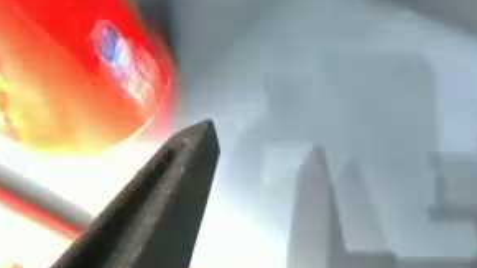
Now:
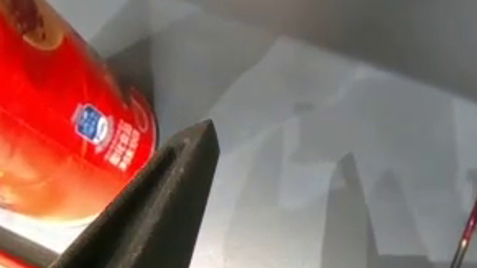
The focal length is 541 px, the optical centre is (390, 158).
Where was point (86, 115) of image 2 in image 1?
[105, 33]
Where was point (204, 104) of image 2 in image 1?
[228, 40]
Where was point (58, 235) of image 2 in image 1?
[61, 168]
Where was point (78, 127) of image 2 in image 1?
[96, 45]
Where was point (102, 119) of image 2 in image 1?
[121, 40]
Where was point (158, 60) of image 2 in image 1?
out of view
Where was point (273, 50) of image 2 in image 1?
out of view
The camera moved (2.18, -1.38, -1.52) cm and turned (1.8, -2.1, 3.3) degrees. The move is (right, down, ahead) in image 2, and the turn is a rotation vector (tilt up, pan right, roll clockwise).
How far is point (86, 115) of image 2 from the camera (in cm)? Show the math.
Match in image 1: (105, 33)
Lens distortion: small
Corrected for the turn = (105, 33) rotated by (-1.8, 2.1, -3.3) degrees = (125, 68)
Shift in y = 68 - 115 = -47 px
Pixels from centre = 68 - 158 = -90 px
Depth = (focal length * move down - pixels from centre * move ahead) / shift = (541 * (-1.38) - (-90) * (-1.52)) / (-47) = (-746.58 - 136.8) / (-47) = -883.38 / (-47) = 18.8 cm
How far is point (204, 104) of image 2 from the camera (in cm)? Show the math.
Match in image 1: (228, 40)
Lens distortion: small
Corrected for the turn = (228, 40) rotated by (-1.8, 2.1, -3.3) degrees = (244, 68)
Shift in x = 244 - 204 = 40 px
Pixels from centre = 244 - 390 = -146 px
Depth = (focal length * move right - pixels from centre * move ahead) / shift = (541 * 2.18 - (-146) * (-1.52)) / 40 = (1179.38 - 221.92) / 40 = 957.46 / 40 = 23.9 cm
